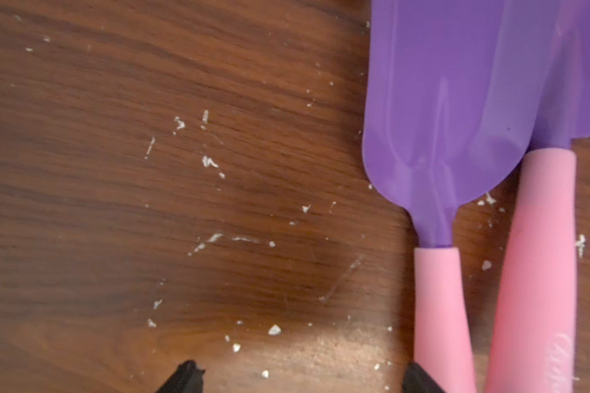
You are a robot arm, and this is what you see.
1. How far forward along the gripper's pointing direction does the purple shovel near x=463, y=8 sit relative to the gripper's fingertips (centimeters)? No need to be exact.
6 centimeters forward.
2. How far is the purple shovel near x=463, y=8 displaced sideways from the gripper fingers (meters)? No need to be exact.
Something like 0.06 meters right.
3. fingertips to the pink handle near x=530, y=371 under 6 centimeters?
No.
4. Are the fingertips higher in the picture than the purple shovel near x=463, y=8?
No.
